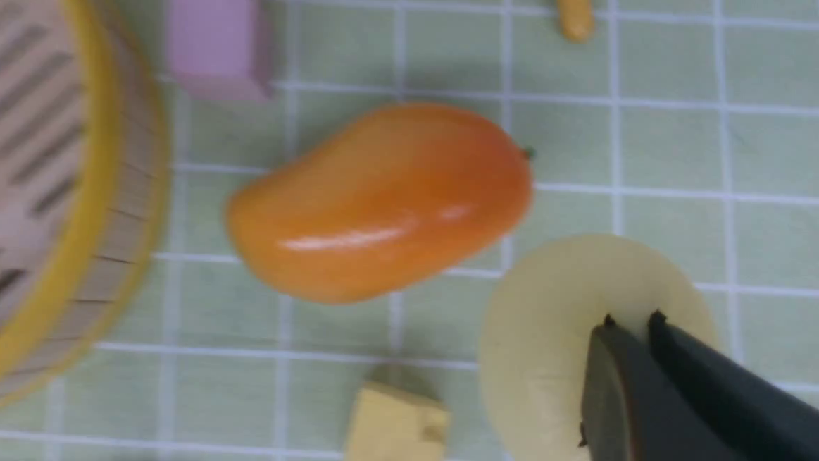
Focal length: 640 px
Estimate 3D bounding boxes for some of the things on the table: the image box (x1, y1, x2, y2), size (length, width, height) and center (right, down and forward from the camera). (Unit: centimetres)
- orange mango: [226, 104, 532, 304], [10.9, 6.2, 5.7], [-1.1, -0.8, 25.4] cm

